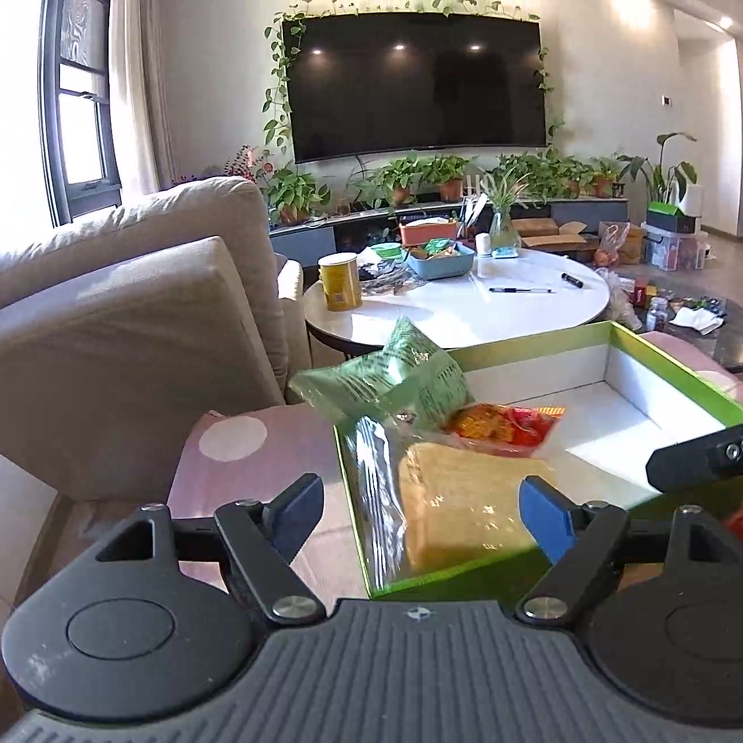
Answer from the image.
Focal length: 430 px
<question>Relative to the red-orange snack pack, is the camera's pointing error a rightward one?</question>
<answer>No.</answer>
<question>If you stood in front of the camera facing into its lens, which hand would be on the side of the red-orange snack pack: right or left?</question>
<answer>Left.</answer>
